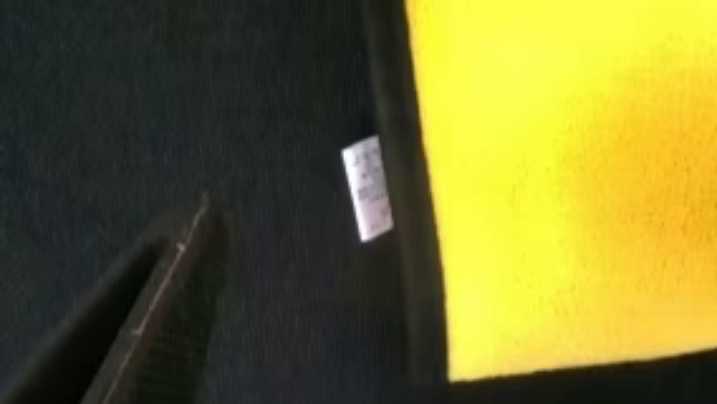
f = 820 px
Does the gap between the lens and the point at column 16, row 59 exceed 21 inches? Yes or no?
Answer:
no
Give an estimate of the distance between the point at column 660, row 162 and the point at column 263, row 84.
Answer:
3.9 inches
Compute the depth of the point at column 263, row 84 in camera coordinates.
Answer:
8.2 inches
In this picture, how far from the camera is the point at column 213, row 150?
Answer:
8.3 inches
